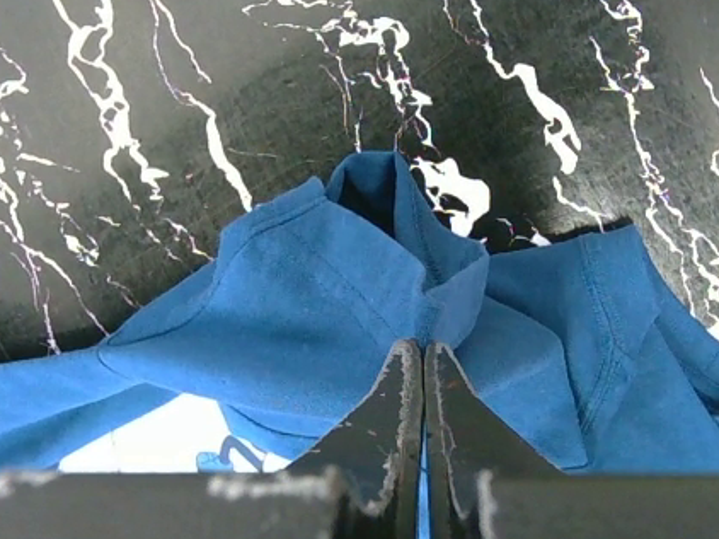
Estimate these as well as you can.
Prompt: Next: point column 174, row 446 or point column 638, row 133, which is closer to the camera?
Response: point column 638, row 133

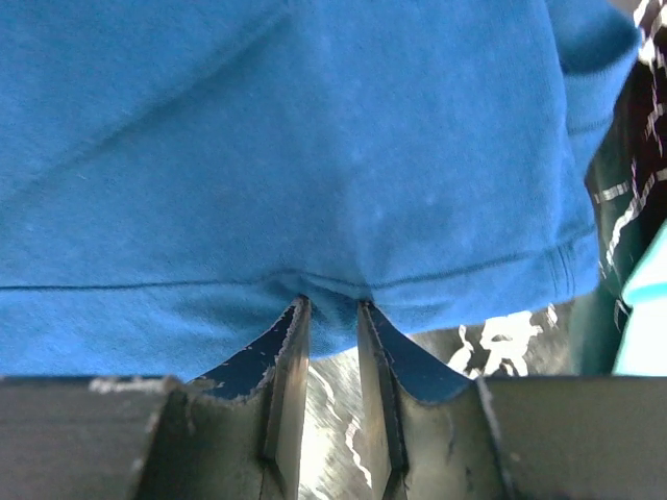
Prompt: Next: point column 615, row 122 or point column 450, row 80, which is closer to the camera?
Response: point column 450, row 80

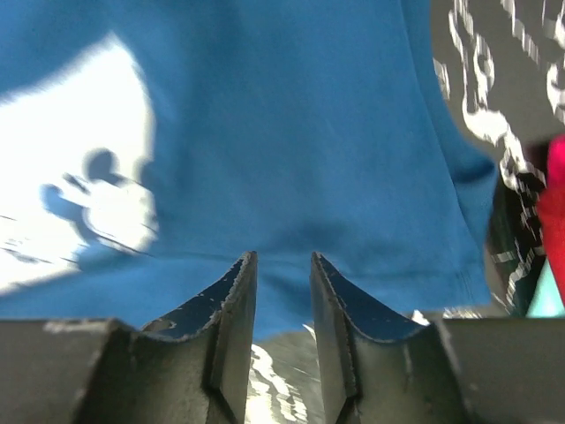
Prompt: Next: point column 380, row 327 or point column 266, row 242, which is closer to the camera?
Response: point column 380, row 327

